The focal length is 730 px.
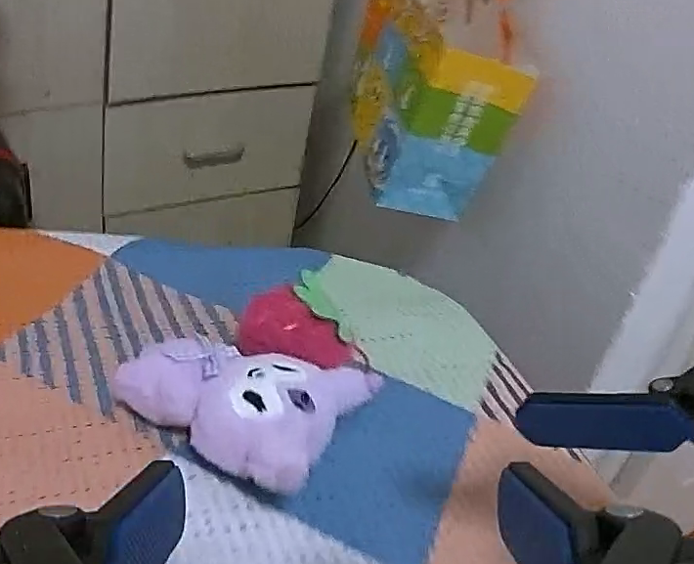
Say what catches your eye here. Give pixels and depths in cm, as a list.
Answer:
- purple plush toy (246, 409): 30.2 cm
- red plush strawberry (290, 321): 36.5 cm
- colourful paper bag (440, 123): 71.2 cm
- patchwork tablecloth (14, 407): 32.1 cm

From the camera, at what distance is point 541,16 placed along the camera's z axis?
712 mm

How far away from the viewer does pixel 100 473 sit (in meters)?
0.30

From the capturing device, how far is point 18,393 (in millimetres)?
329

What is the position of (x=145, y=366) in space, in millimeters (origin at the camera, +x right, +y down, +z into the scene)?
(-91, 37, 319)

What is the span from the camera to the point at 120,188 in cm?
105.2

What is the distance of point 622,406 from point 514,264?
1.984ft

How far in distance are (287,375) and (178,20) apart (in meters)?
0.76

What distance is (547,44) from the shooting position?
709mm

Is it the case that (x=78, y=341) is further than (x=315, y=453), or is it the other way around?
(x=78, y=341)

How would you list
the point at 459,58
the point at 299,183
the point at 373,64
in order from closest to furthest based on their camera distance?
the point at 459,58
the point at 373,64
the point at 299,183

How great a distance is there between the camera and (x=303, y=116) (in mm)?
1156

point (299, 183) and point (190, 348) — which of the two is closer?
point (190, 348)

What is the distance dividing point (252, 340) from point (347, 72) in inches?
32.09

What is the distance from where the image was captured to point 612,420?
0.21 metres

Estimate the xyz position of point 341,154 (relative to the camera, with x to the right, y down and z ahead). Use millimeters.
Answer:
(-8, -206, 1171)

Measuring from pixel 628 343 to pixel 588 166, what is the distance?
0.596ft

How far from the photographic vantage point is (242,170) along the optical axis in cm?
115.7
